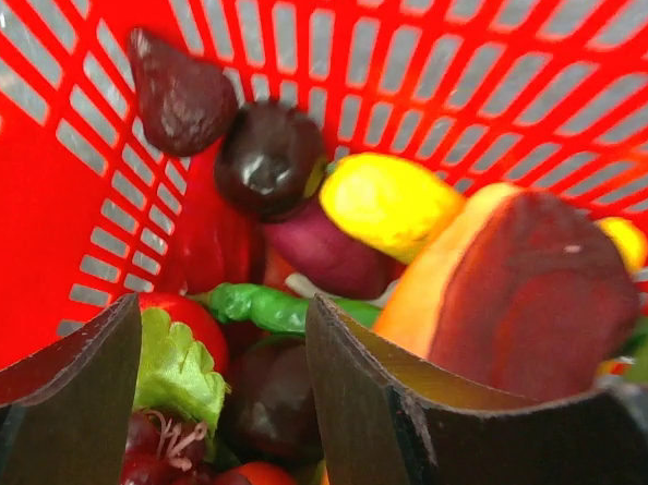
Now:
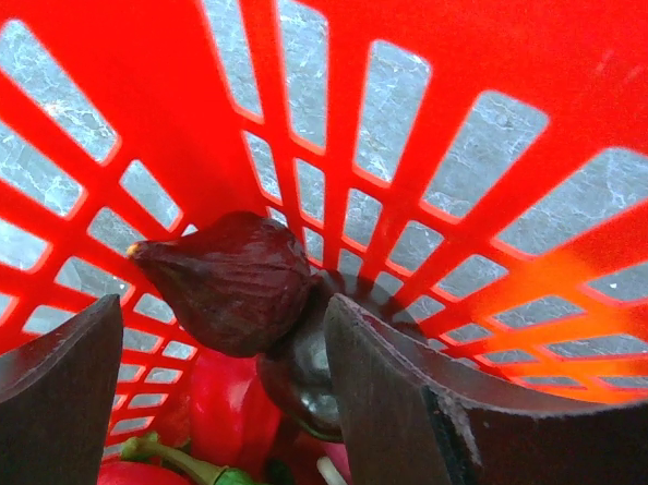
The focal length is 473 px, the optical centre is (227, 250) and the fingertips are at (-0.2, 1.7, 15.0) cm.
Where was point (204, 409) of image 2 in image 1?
[190, 250]
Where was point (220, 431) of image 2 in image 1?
[207, 265]
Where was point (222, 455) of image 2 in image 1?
[212, 282]
